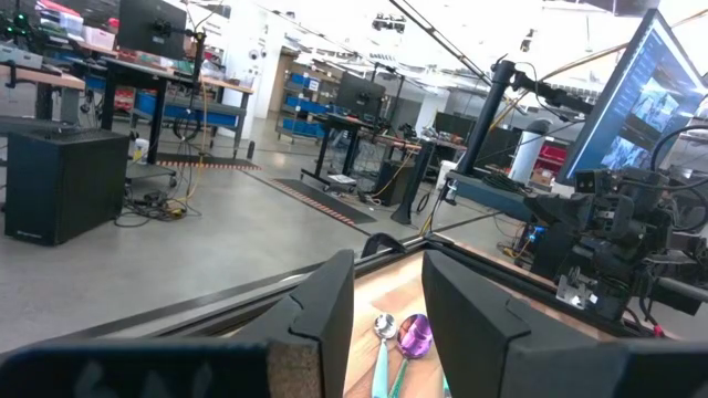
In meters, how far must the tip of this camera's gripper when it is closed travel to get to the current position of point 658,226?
0.685

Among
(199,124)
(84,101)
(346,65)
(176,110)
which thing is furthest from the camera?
(346,65)

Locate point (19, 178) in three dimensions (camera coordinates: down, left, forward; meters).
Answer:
(-0.129, 1.798, 1.888)

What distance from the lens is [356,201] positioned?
4701 millimetres

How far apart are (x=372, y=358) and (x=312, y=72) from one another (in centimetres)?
639.5

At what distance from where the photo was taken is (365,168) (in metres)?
5.609

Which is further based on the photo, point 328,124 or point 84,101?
point 328,124

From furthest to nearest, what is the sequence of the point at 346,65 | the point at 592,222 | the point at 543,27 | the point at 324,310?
1. the point at 346,65
2. the point at 543,27
3. the point at 592,222
4. the point at 324,310

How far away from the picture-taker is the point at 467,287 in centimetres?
7.8

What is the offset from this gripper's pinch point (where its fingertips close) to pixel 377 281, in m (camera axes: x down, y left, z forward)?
(0.111, -0.024, 0.485)

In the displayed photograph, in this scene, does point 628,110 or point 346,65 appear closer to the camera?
point 628,110

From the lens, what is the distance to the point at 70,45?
2349mm

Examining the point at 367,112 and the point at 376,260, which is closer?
the point at 376,260

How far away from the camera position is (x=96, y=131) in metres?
2.333

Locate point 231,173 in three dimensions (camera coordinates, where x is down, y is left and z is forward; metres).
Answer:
(-0.377, 1.586, 4.530)

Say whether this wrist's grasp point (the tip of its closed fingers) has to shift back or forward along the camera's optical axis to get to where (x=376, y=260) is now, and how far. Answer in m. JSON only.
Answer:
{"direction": "forward", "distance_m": 0.528}

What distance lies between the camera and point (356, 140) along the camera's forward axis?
195.58 inches

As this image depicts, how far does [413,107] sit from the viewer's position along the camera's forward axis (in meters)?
5.773

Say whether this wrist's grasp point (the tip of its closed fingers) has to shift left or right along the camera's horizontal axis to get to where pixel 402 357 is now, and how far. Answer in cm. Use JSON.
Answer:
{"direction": "right", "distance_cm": 4.3}

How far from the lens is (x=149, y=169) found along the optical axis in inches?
131.91

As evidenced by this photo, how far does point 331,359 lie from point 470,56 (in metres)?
6.326

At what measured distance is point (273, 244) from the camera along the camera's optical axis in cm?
283.9

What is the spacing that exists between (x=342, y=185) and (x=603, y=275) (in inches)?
166.13

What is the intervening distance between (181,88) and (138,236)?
5.550 ft

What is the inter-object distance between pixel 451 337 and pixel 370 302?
1.498 ft

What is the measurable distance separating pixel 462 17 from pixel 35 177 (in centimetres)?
566.1

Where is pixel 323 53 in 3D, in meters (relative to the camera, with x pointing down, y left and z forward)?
(-2.579, 0.580, 6.177)
